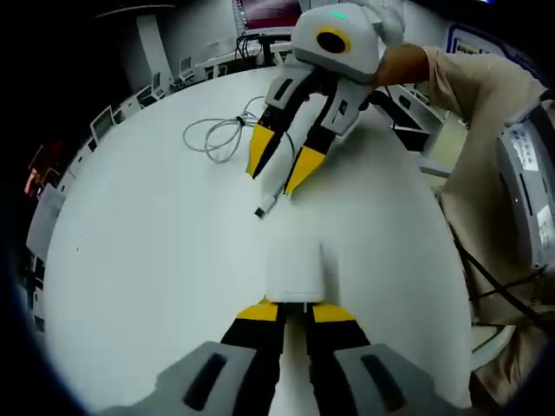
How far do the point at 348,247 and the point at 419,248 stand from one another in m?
0.072

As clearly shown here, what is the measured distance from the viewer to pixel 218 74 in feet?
5.065

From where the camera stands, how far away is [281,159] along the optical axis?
0.210 meters

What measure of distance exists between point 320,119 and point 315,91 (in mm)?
47

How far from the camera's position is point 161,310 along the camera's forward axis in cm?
12.3

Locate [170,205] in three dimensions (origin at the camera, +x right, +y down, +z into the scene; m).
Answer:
(-0.149, -0.010, 0.190)

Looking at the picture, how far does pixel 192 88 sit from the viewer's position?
504 mm

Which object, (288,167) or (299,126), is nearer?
(288,167)

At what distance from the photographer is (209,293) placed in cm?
13.4

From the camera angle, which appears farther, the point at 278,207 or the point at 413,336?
the point at 278,207

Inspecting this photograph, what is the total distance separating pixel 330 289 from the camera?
0.428ft

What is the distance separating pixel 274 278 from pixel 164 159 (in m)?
0.285

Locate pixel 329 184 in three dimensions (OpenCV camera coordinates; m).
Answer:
(0.040, -0.030, 0.185)

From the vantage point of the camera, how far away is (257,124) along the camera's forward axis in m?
0.155

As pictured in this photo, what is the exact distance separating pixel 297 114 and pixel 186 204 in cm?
21.8

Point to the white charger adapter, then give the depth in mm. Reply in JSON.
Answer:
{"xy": [294, 272], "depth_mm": 98}

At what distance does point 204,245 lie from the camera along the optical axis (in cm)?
15.8
